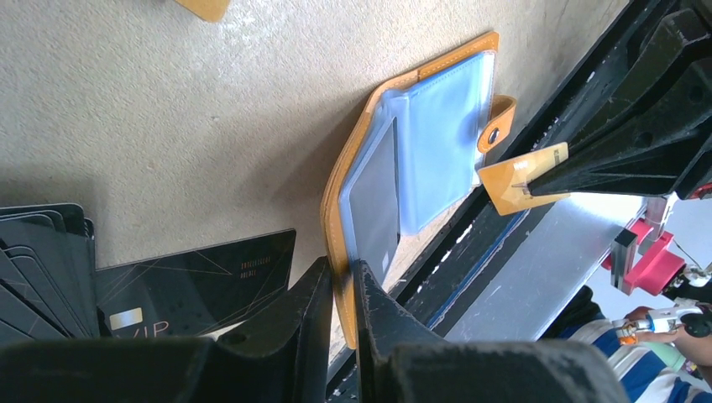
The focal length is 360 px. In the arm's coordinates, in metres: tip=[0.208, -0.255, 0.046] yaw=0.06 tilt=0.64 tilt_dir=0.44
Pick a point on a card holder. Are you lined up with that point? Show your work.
Card holder: at (339, 232)
Where the gripper would land if lowered vertically: (297, 215)
Offset right in the picture ≈ 0.000 m
Offset up in the picture ≈ 0.016 m (measured in the arm's xy plane; from this camera angle, the point appears below the landing spot)
Picture right, in the arm's axes = (cos(yaw), sin(yaw)) = (cos(0.06), sin(0.06)) = (0.998, 0.060)
Picture up, in the arm's axes = (-sin(yaw), cos(yaw)) = (-0.060, 0.998)
Move = offset right × picture right + offset up × picture up = 0.000 × (0.998, 0.060) + 0.016 × (-0.060, 0.998) = (-0.001, 0.016) m
Target = tip + move = (0.208, -0.255) + (-0.001, 0.016) = (0.207, -0.239) m
Distance to move = √((-0.001)² + 0.016²) = 0.016 m
Lined up (within 0.02 m)? 0.016 < 0.02, so yes
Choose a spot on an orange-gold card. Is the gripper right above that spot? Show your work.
Orange-gold card: at (505, 176)
Where the gripper would land if lowered vertically: (297, 215)
Offset right in the picture ≈ 0.144 m
Offset up in the picture ≈ -0.018 m (measured in the arm's xy plane; from this camera angle, the point appears above the landing spot)
Picture right, in the arm's axes = (cos(yaw), sin(yaw)) = (cos(0.06), sin(0.06)) = (0.998, 0.060)
Picture up, in the arm's axes = (-sin(yaw), cos(yaw)) = (-0.060, 0.998)
Move = offset right × picture right + offset up × picture up = 0.144 × (0.998, 0.060) + (-0.018) × (-0.060, 0.998) = (0.145, -0.009) m
Target = tip + move = (0.208, -0.255) + (0.145, -0.009) = (0.353, -0.264) m
Distance to move = √(0.145² + (-0.009)²) = 0.145 m
Lined up (within 0.02 m)? 0.145 ≥ 0.02, so no
